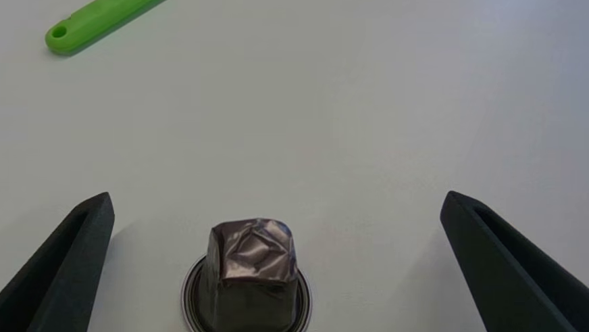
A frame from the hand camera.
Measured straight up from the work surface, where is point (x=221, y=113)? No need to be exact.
approx. 0 cm
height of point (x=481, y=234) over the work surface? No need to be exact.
approx. 3 cm
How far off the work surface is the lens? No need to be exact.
approx. 11 cm
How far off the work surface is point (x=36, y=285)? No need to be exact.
approx. 3 cm
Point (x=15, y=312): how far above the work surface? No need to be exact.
approx. 4 cm
